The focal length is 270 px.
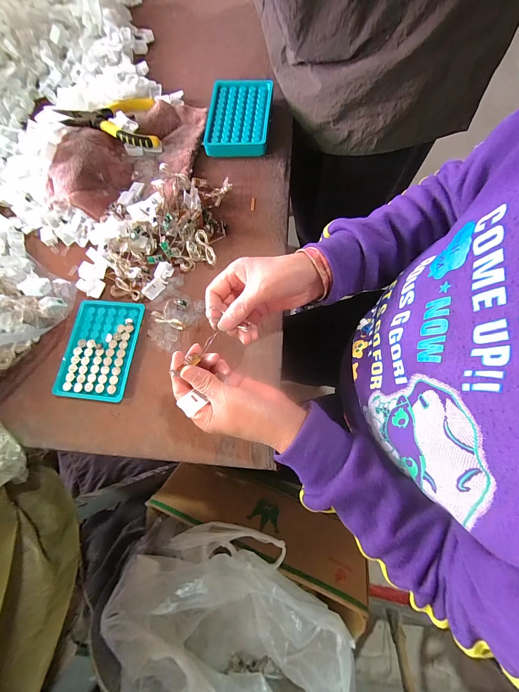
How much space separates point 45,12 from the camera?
53.8 cm

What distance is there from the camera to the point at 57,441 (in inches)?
13.23

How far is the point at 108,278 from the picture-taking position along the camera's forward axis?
0.380 meters

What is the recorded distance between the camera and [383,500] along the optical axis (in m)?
0.236

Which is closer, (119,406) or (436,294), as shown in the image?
(436,294)

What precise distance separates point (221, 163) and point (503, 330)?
1.440ft

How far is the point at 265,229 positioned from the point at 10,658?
2.166 ft

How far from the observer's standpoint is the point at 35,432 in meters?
0.343

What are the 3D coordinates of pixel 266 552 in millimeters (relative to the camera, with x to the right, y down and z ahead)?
(12, 363, 474)

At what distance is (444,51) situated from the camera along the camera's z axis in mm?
313

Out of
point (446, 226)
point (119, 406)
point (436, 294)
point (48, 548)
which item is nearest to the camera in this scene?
point (436, 294)

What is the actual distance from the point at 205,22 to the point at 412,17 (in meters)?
0.462

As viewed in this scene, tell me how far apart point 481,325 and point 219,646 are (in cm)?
66.0

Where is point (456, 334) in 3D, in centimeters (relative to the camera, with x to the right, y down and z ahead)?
(13.9, -0.8, 19.1)

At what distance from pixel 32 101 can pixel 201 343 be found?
0.611 meters

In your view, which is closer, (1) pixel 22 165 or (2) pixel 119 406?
(2) pixel 119 406

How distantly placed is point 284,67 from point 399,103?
180 millimetres

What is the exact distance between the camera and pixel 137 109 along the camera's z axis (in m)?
0.447

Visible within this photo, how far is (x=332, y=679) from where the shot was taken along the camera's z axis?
431mm

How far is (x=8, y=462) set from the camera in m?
0.333

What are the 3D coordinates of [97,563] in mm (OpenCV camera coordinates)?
(-382, 512, 634)

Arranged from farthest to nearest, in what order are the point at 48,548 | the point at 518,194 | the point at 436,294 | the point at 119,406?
the point at 48,548 > the point at 119,406 > the point at 436,294 > the point at 518,194

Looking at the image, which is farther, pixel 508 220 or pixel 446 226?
pixel 446 226
